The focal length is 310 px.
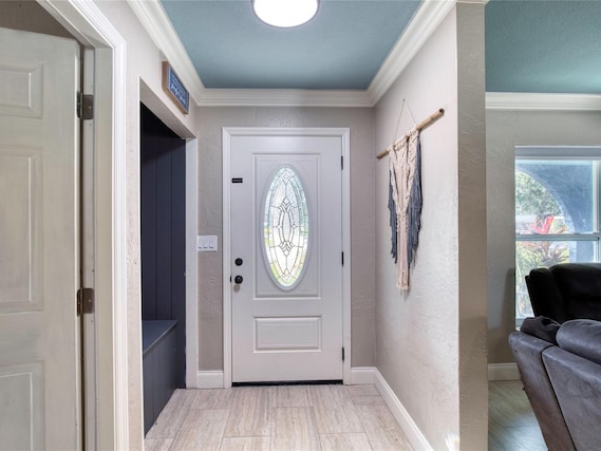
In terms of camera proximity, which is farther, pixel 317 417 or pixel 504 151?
pixel 504 151

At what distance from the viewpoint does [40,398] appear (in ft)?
3.65

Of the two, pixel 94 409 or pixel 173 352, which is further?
pixel 173 352

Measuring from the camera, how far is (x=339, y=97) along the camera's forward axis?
2541 millimetres

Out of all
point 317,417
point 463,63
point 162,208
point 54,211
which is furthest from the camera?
point 162,208

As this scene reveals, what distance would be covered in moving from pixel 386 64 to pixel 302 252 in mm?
1498

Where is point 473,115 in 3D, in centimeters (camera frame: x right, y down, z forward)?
(76, -49, 138)

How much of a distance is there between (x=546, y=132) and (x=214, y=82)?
288cm

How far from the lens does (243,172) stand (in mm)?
2529

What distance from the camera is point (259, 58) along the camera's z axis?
200 centimetres

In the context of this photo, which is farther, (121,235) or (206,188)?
(206,188)

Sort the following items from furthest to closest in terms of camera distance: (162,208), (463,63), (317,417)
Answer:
(162,208)
(317,417)
(463,63)

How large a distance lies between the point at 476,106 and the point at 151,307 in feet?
8.26

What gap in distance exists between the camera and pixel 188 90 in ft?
7.33

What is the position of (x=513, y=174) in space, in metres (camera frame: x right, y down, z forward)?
(1.83, -0.44, 2.70)

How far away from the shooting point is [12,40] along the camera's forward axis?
3.53 ft

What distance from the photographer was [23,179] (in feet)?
3.56

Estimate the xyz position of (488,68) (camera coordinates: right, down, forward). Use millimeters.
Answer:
(1344, -1128, 2242)

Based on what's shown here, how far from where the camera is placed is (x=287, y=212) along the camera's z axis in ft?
8.41

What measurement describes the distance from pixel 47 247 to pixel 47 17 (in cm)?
95

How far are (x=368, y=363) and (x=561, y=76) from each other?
8.89 ft

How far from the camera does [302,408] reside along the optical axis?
220 cm

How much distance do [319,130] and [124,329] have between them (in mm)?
1989
